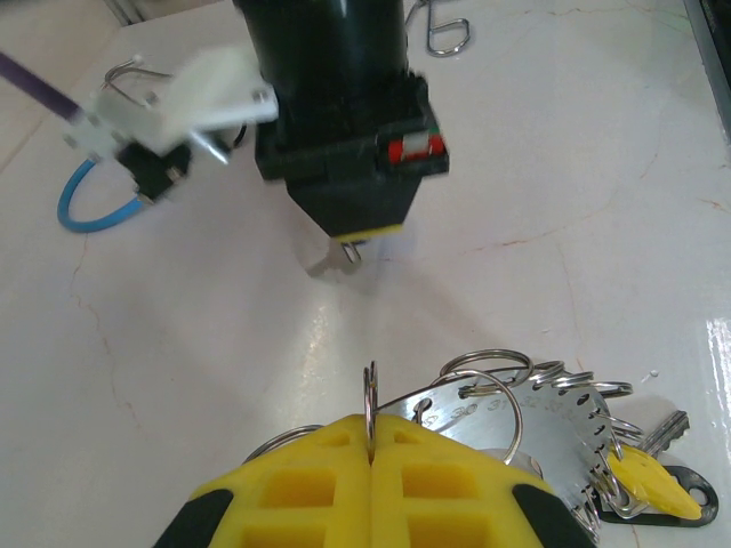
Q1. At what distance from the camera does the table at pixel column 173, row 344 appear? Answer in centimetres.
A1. It's 30.1 cm away.

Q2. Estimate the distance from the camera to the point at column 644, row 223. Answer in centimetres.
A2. 24.4 cm from the camera.

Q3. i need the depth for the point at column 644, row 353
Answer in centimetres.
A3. The point at column 644, row 353 sits about 20.8 cm away.

